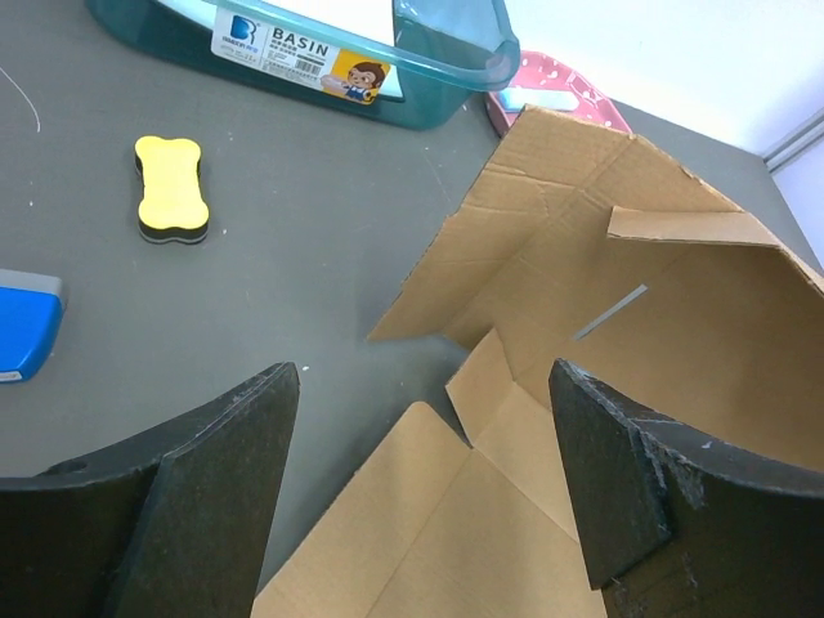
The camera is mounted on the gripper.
The yellow sponge near (173, 211): nearer than 330 millimetres to the end effector's fingertips?
yes
The distance from the gripper fingertips to the box near (587, 251) is what (millimeters)?
152
